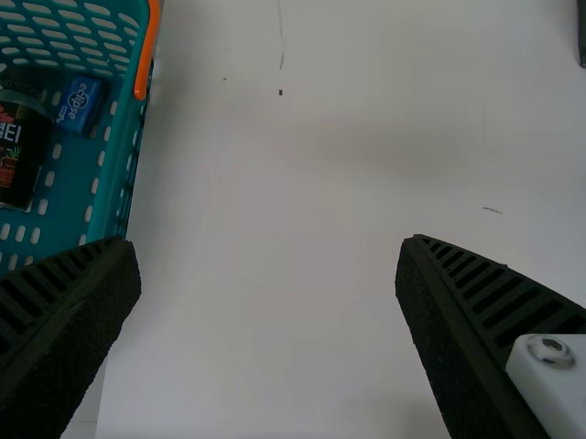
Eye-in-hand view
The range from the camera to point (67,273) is 9.3 centimetres.
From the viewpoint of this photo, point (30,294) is 8.2 centimetres away.
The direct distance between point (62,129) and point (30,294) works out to 43.9 centimetres.
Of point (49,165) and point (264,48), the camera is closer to point (264,48).
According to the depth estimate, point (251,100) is 36.6 centimetres from the camera.
